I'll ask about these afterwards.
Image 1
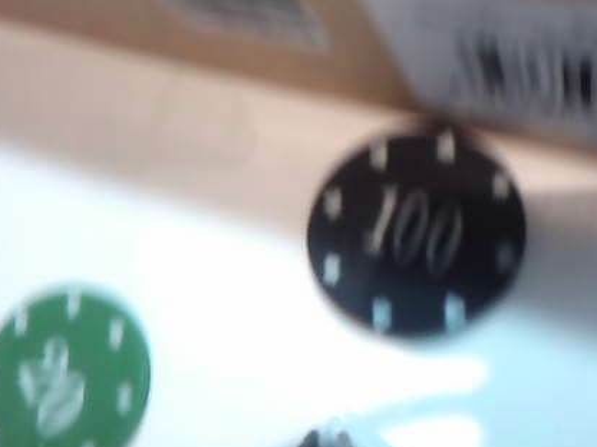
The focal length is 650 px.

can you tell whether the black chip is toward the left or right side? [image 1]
right
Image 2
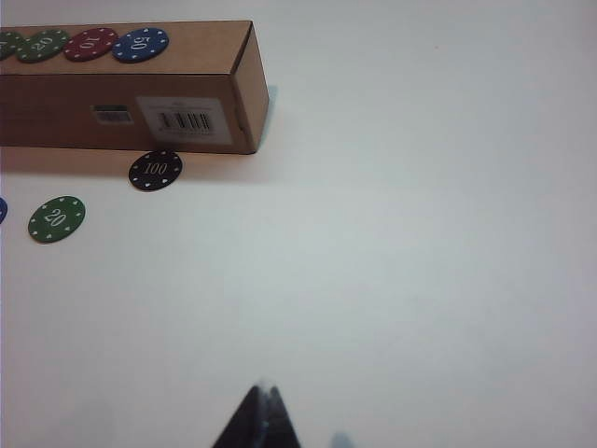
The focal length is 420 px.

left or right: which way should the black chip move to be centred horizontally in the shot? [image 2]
right
